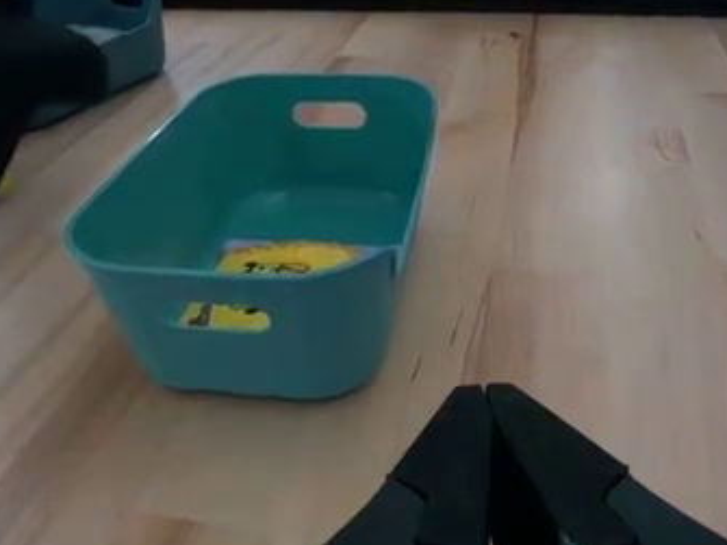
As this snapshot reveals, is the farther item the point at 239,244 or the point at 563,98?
the point at 563,98

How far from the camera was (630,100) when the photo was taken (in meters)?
0.425

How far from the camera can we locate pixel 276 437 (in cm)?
22.6

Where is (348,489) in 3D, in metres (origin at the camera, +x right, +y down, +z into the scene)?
(-0.004, 0.064, 0.207)

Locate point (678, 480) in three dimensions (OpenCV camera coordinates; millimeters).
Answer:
(92, 61, 198)

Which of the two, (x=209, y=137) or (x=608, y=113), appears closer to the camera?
(x=209, y=137)

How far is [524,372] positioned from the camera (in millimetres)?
241

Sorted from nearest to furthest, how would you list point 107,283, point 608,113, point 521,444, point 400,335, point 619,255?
point 521,444 < point 107,283 < point 400,335 < point 619,255 < point 608,113

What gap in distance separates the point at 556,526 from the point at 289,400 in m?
0.181

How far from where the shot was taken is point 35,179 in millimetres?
392

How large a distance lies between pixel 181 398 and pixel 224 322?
42 mm

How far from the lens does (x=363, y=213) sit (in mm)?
335

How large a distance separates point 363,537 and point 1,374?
240 millimetres

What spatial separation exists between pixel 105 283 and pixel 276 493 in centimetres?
8.0

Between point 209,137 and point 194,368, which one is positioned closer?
point 194,368

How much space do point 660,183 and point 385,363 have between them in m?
0.183

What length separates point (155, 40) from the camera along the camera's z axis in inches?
19.86

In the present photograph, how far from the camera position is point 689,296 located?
0.267 metres

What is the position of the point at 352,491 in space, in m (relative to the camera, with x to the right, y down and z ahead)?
(-0.003, 0.065, 0.206)

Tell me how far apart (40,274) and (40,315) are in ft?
0.106

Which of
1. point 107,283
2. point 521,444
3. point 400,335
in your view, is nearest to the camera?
point 521,444

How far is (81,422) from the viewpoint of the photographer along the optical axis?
9.40 inches

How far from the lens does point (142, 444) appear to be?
0.751 feet
